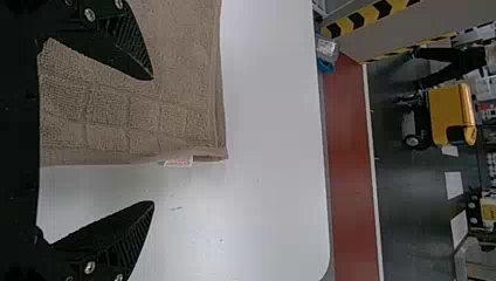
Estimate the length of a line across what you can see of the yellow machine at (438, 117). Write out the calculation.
Real span ≈ 71.0 cm
Edge pixels: (436, 89), (441, 144)
Span in pixels = √((441 − 436)² + (144 − 89)²) = 55 px
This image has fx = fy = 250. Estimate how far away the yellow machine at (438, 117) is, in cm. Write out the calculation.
Distance = focal length × real span ÷ span in pixels = 250 × 71.0 ÷ 55 = 322.7 cm
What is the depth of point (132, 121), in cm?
21.6
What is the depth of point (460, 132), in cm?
297.9
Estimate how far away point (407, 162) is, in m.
3.535
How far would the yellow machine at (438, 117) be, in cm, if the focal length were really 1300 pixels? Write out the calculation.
Distance = focal length × real span ÷ span in pixels = 1300 × 71.0 ÷ 55 = 1678.2 cm
